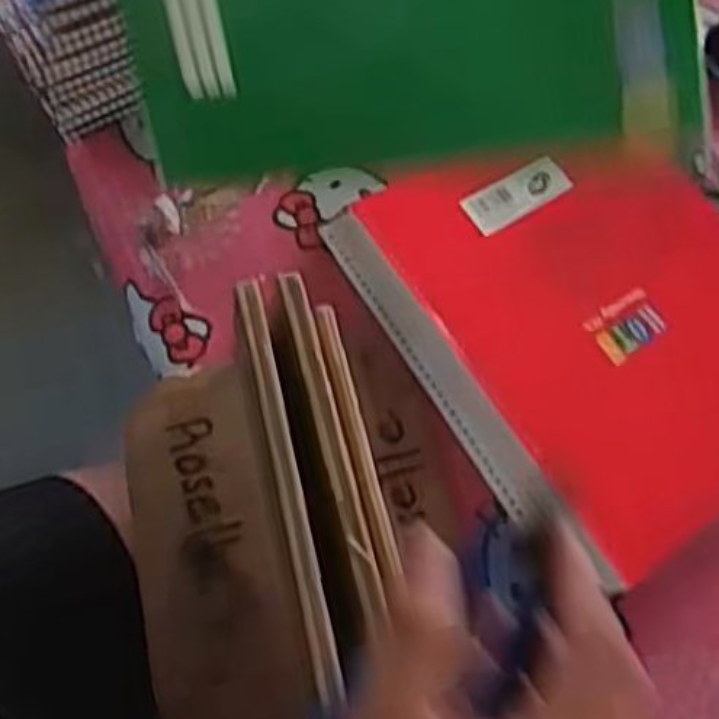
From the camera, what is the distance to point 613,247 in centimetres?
57.6

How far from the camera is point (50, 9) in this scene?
48.8cm

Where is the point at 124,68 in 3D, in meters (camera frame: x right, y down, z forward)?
(-0.154, -0.190, 0.568)

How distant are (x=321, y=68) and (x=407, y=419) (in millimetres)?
246

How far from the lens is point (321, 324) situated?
500mm

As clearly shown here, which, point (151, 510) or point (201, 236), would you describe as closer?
point (151, 510)

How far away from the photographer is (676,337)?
56.4 centimetres

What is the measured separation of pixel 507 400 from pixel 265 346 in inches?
6.52

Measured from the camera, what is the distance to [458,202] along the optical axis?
57.6cm

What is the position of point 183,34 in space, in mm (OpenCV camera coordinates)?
(-83, -153, 408)

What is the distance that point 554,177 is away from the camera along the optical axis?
1.906 ft

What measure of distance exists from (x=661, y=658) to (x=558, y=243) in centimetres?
22.7

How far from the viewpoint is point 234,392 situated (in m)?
0.544

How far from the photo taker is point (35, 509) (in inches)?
21.89

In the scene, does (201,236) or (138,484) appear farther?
(201,236)

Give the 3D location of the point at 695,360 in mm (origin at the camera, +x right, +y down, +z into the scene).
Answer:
(191, -5, 561)

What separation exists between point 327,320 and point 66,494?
0.196 metres

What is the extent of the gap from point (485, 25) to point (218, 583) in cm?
37.6

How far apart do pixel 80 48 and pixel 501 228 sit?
0.282m

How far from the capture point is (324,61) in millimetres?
615
